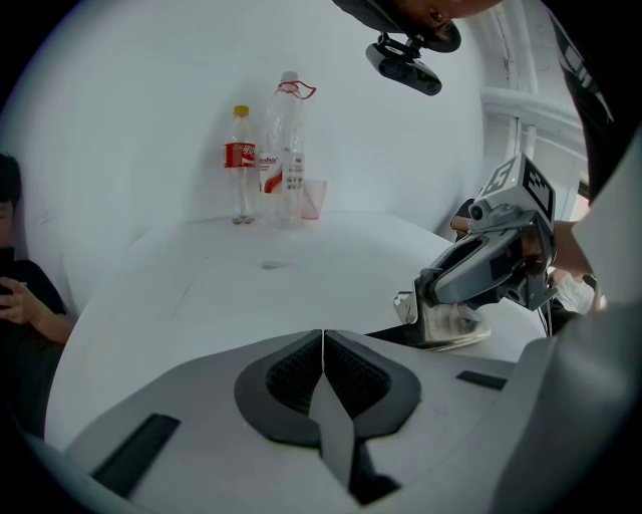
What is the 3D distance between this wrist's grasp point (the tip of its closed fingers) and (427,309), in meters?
0.093

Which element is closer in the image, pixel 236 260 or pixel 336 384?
pixel 336 384

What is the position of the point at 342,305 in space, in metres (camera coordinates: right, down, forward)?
(0.022, 0.053, 0.160)

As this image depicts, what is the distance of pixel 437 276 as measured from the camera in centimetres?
12.3

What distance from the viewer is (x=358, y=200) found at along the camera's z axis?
1.659 ft

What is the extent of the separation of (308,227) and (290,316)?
0.235m

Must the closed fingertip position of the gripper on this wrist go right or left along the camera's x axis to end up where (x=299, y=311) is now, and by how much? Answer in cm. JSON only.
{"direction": "left", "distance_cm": 3.1}

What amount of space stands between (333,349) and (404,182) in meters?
0.719

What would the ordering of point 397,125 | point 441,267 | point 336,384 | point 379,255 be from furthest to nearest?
point 397,125 → point 379,255 → point 441,267 → point 336,384

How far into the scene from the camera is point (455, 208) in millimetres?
1108

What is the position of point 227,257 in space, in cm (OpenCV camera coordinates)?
(-14.1, 0.1, 20.3)

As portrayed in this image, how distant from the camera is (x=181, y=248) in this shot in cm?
20.1

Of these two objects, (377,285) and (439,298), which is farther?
(377,285)

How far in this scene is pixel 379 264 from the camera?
242 mm

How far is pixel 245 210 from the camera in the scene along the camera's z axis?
11.92 inches

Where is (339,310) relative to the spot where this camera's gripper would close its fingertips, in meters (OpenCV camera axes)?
(0.010, 0.003, 0.043)

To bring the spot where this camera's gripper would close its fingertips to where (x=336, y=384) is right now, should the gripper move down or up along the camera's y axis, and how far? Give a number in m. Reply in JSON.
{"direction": "down", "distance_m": 0.034}

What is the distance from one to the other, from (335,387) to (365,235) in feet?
1.003

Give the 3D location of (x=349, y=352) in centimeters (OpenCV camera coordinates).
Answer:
(1.5, 5.4, 7.6)

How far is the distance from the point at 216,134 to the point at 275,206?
20.9 cm

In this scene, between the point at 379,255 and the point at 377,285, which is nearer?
the point at 377,285

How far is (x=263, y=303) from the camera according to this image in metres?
0.147

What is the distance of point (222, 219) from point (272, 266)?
0.228m

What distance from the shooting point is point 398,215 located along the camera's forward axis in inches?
26.53

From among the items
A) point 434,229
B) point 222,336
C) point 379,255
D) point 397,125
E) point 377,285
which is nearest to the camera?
point 222,336

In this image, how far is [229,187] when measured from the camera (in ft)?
0.963

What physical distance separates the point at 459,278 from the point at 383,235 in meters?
0.278
